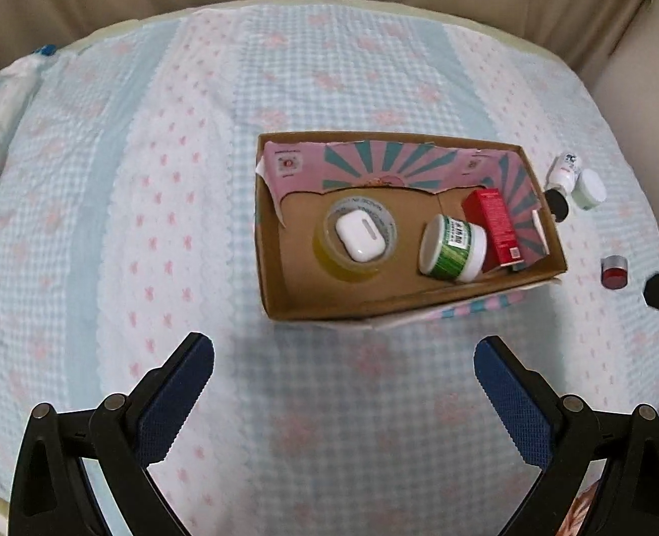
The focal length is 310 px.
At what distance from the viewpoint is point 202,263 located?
1.103 ft

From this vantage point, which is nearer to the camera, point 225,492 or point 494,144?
point 225,492

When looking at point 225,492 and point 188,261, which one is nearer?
point 225,492

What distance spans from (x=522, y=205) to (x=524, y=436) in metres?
0.35

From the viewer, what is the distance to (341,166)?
0.32 meters

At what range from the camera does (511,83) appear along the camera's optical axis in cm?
50.7

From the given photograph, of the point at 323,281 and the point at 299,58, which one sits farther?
the point at 299,58

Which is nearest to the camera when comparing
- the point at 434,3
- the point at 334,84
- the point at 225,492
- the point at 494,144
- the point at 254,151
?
the point at 225,492

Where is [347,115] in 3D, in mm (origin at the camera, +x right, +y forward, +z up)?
(26, 423, 227)

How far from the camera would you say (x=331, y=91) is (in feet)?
1.44

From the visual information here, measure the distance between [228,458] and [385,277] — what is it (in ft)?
0.87

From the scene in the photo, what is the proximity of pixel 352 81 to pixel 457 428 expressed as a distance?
20.76 inches

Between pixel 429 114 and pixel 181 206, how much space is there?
15.62 inches

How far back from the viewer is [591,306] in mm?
353

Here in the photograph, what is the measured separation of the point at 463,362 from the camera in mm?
320

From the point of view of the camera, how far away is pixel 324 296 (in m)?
0.33

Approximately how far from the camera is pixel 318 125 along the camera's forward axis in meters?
0.41

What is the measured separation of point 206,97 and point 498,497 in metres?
0.71

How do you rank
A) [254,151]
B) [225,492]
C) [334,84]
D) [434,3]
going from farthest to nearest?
[434,3] > [334,84] > [254,151] > [225,492]

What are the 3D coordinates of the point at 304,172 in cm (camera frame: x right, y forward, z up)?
(-2.8, 32.3, 10.3)

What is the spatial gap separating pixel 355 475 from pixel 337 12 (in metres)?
0.82

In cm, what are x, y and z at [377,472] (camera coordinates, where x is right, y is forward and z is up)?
(4.8, 27.3, -21.7)

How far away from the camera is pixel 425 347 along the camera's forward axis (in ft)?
1.06
